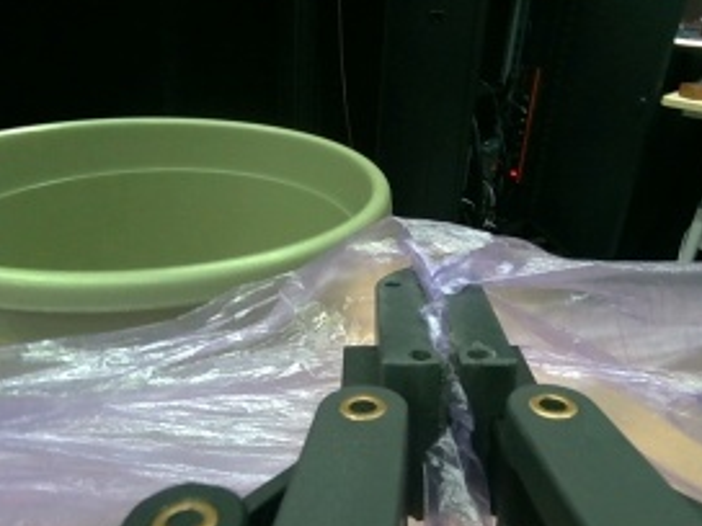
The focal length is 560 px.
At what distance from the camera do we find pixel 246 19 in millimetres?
1553

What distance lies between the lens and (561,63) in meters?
1.895

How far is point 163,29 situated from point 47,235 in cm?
130.0

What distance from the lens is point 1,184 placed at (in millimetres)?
298

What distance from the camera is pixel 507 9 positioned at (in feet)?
6.467

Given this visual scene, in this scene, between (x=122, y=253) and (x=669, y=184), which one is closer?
(x=122, y=253)

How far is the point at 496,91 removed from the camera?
202.8 cm

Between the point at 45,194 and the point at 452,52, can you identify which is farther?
the point at 452,52

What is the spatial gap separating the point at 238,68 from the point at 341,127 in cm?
34.6

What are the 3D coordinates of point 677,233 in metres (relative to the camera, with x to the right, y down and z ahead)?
(1.075, -0.098, 1.795)

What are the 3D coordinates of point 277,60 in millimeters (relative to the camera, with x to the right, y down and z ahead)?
(-208, -578, 1618)

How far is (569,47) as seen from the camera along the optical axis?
185.2 centimetres

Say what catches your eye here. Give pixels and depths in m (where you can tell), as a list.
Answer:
- green bin (112,215): 0.351 m
- purple bag (628,349)

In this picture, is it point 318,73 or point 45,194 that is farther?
point 318,73

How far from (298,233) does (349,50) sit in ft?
4.678

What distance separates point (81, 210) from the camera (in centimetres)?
33.9

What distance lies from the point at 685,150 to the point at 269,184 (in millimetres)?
1750

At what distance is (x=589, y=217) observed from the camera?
1.796 metres
